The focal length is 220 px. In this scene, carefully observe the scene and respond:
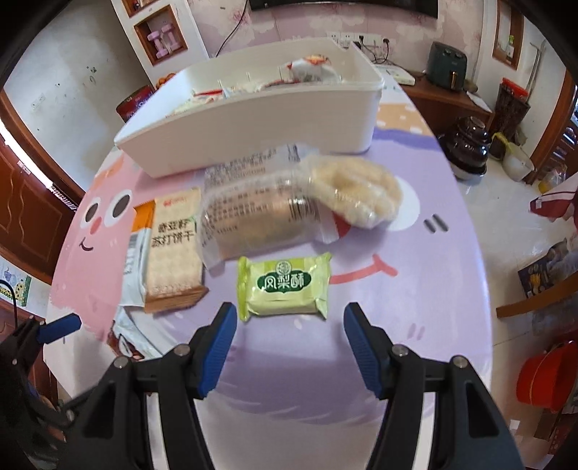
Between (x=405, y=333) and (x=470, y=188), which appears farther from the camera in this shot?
(x=470, y=188)

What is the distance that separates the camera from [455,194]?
0.176m

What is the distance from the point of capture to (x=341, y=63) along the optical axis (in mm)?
273

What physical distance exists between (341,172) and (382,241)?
0.072 metres

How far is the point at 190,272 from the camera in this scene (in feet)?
0.562

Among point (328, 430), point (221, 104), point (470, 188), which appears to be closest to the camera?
point (328, 430)

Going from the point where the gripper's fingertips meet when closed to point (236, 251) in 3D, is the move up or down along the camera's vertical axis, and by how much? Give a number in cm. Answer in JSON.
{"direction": "up", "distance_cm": 3.4}

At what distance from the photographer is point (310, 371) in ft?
0.450

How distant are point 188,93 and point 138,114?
0.147 metres

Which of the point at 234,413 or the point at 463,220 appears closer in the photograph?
the point at 234,413

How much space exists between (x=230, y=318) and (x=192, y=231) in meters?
0.113

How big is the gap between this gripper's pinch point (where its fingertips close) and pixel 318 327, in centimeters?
3.5

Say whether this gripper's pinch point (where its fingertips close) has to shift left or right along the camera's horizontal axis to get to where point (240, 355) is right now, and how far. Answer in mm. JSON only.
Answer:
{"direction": "left", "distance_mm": 38}

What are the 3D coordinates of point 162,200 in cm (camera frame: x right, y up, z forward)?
(-13.9, 5.3, 20.7)

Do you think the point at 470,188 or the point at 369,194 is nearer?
the point at 369,194

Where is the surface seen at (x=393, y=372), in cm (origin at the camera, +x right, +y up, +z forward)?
(3.8, -4.6, 6.6)

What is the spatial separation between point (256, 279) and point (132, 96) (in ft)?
4.503

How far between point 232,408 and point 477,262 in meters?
0.238

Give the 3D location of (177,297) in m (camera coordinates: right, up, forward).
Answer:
(-0.095, -0.041, 0.165)

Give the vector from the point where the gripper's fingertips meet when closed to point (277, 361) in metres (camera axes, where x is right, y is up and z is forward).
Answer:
(-0.010, -0.044, 0.015)

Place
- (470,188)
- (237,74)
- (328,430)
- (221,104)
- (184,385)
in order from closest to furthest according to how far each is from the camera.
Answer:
(184,385) < (328,430) < (221,104) < (237,74) < (470,188)

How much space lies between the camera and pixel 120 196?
271 mm

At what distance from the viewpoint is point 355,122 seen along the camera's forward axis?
0.563ft

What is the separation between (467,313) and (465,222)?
0.287 ft

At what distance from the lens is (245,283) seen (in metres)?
0.159

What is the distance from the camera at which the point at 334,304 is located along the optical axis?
156 mm

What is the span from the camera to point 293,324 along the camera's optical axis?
0.505 feet
